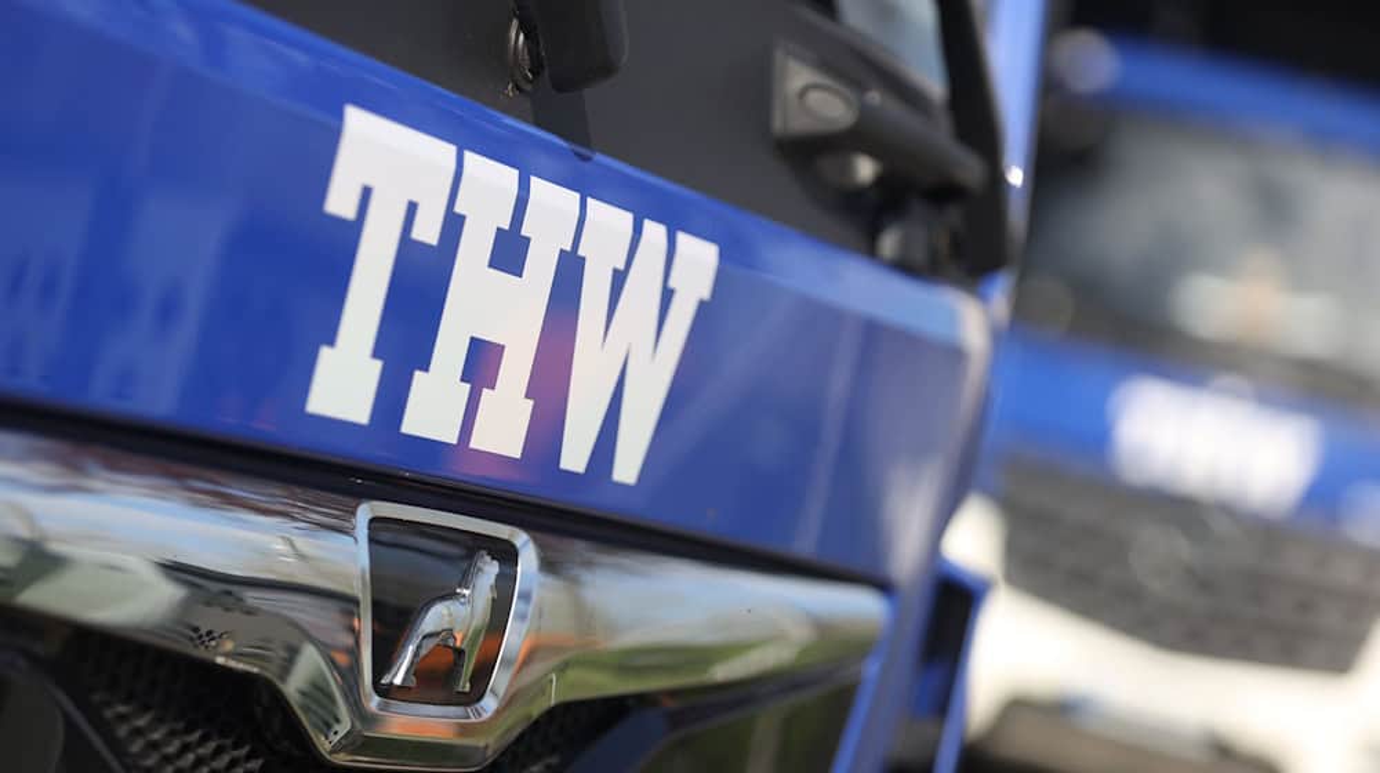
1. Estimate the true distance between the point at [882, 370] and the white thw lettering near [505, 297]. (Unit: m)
0.54 meters.
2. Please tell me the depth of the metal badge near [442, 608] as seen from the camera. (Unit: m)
1.74 meters.
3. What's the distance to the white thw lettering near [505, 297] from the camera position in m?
1.76 meters.
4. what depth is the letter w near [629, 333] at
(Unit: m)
1.88 meters.
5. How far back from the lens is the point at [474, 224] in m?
1.73 meters.
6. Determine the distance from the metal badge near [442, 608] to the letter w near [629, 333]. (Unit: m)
0.27 meters.
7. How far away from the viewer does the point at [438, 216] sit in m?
1.70 meters.
